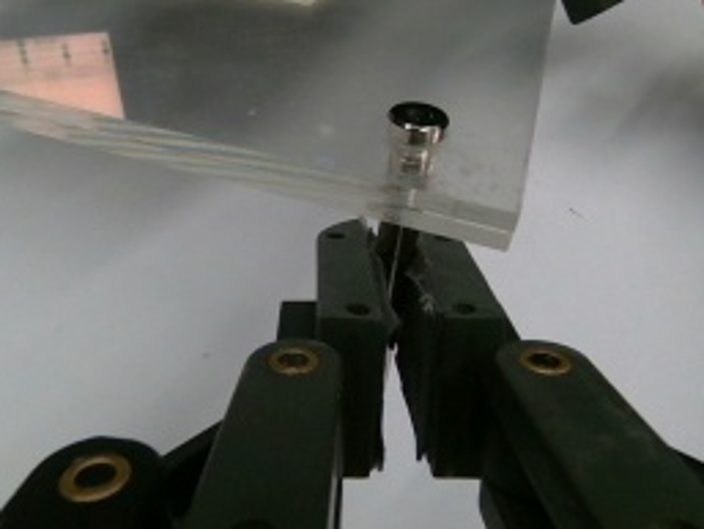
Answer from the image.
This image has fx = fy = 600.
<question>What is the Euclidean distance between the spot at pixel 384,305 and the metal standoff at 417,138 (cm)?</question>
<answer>I'd say 3.1 cm.</answer>
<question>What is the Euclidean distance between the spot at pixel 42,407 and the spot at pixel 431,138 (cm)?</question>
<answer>I'd say 11.7 cm.</answer>
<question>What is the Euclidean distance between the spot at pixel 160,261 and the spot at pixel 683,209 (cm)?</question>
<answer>I'd say 21.2 cm.</answer>
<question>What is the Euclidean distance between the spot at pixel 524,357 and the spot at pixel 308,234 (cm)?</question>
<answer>I'd say 13.1 cm.</answer>
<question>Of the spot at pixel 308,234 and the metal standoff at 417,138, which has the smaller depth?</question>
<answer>That's the metal standoff at 417,138.</answer>
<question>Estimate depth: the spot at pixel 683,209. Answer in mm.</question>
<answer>That's 251 mm.</answer>
